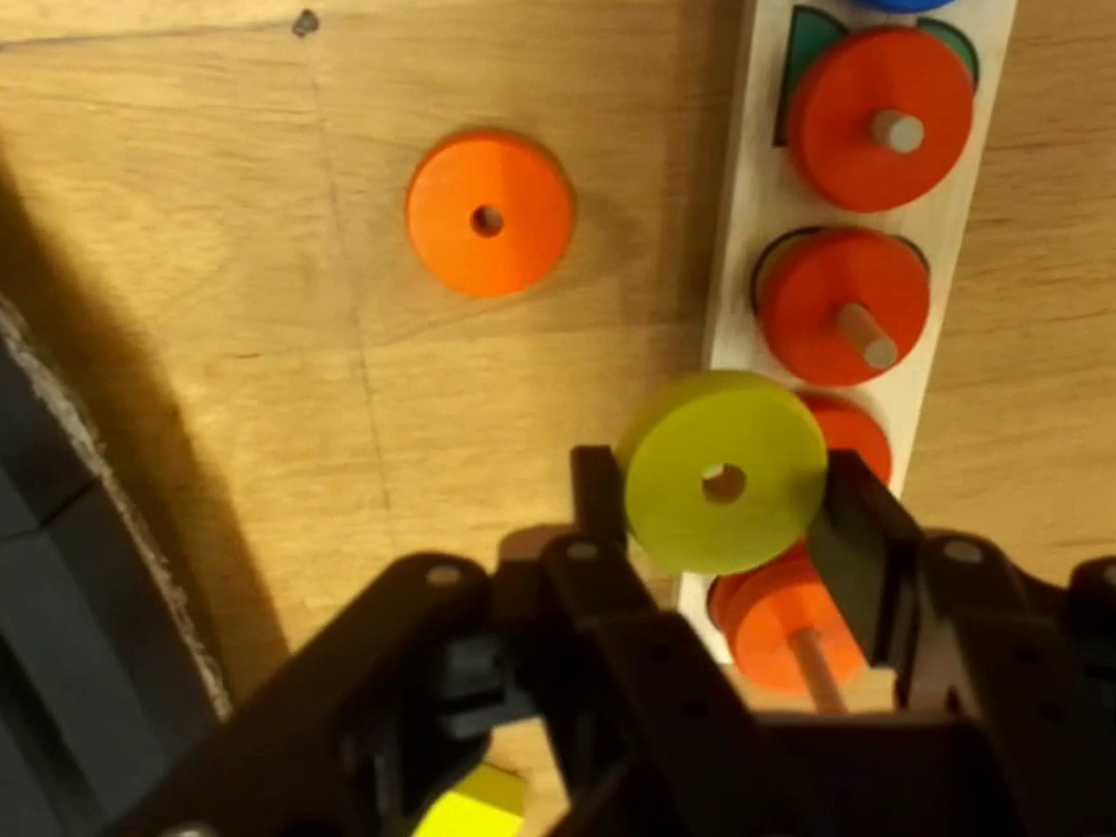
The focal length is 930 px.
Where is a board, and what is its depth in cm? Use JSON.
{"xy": [775, 206], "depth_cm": 20.1}
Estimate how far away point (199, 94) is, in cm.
20.4
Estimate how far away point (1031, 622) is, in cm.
10.3
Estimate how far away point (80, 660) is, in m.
0.211
